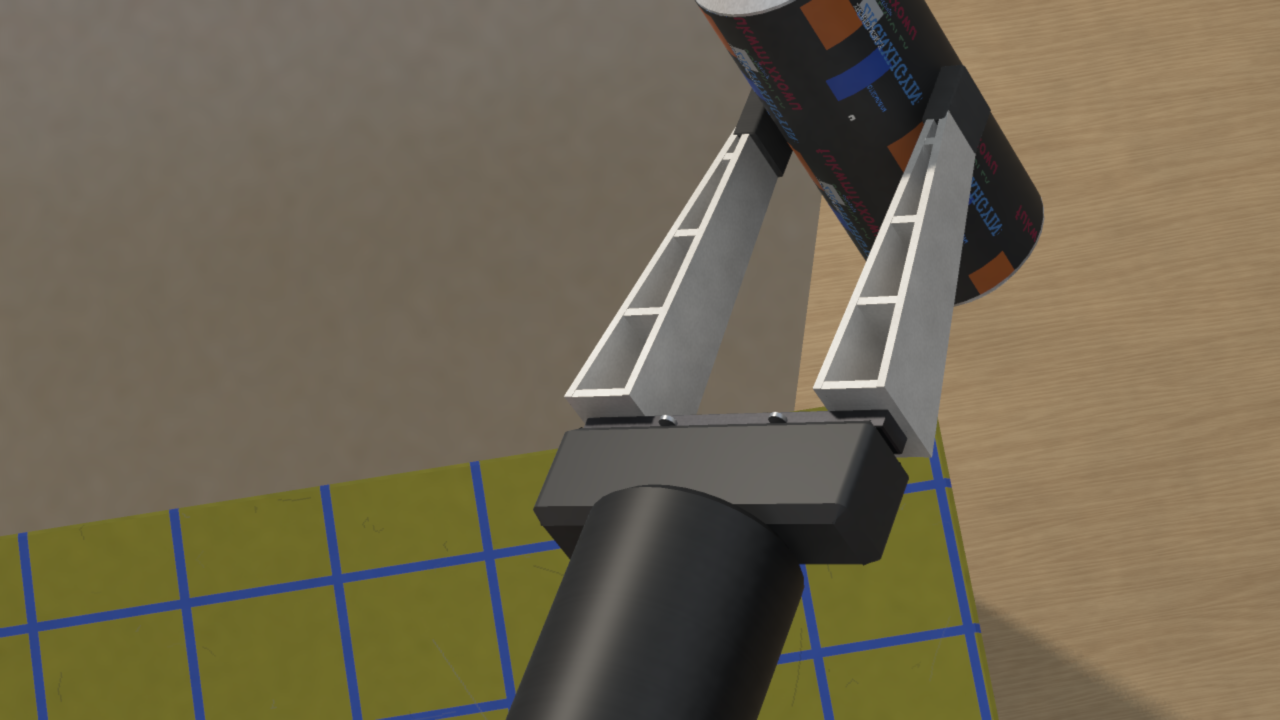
**What is the distance between the camera and pixel (808, 405)? Roughly is fine.**
Roughly 214 centimetres

**i need the depth for pixel (797, 174)
Roughly is fine.**
Roughly 161 centimetres

**Would pixel (638, 447) be more than 53 centimetres from the camera in this shot? (yes/no)**
Yes

**which one closer to camera, pixel (788, 73) or pixel (553, 429)?**
Pixel (788, 73)

**Along the viewing direction, how far away is pixel (1049, 256)? Roughly is fine.**
Roughly 217 centimetres

**Let me know the depth of pixel (116, 402). Roughly is fine.**
Roughly 174 centimetres

**For the log: distance between pixel (788, 73) and pixel (553, 429)? Roughly is fine.**
Roughly 95 centimetres

